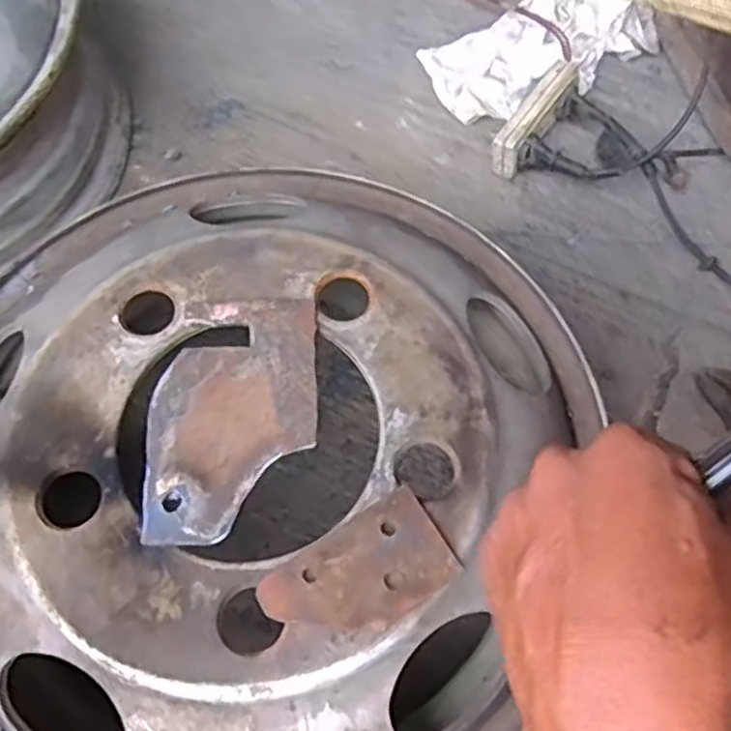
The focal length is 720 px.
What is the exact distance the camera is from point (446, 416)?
41.9cm

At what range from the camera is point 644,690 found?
7.46 inches

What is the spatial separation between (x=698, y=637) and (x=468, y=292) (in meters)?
0.309

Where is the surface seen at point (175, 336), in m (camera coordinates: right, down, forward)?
(-0.116, -0.018, 0.440)

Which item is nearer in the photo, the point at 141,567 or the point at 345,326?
the point at 141,567

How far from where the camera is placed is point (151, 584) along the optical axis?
37.9 centimetres

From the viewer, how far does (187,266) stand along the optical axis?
46.4 centimetres

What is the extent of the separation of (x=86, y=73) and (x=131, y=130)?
0.289 feet

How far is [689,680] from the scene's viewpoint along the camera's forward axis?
0.618 ft

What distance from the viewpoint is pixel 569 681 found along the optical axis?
0.199 m

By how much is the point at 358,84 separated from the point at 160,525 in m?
0.600

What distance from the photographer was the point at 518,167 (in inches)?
29.07

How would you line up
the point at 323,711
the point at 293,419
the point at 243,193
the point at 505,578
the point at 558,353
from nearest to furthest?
1. the point at 505,578
2. the point at 323,711
3. the point at 293,419
4. the point at 558,353
5. the point at 243,193

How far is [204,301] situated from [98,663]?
21.2cm

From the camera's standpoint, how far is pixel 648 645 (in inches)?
7.61

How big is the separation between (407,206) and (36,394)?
28.4 centimetres

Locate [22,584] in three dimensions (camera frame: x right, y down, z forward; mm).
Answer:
(-182, 116, 383)

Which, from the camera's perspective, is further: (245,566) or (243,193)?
(243,193)

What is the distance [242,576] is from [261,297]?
170 millimetres

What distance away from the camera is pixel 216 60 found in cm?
82.3

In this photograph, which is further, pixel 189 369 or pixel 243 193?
pixel 243 193

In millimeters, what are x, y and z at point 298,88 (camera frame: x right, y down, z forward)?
(-76, -313, 816)

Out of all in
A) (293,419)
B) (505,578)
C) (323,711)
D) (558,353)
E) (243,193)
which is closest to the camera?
(505,578)
